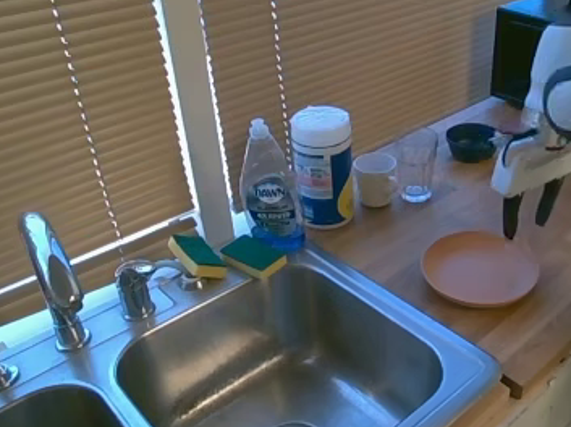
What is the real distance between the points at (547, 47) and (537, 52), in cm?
2.3
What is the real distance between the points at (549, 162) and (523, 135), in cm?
8.5
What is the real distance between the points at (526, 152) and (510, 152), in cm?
2.5
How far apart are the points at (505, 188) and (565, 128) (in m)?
0.16
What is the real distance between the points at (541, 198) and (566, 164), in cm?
7.7
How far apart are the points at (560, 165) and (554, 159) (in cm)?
2.9
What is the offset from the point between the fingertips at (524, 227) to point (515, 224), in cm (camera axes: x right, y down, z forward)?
-2.7, -0.8, -4.9
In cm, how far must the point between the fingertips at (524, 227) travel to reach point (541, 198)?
5.8
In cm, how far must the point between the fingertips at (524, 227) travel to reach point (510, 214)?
7.0
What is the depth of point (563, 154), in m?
1.03
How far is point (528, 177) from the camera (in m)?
0.99
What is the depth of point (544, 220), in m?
1.10
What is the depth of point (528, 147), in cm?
95.7
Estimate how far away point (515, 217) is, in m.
1.03
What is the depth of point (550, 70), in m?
0.92
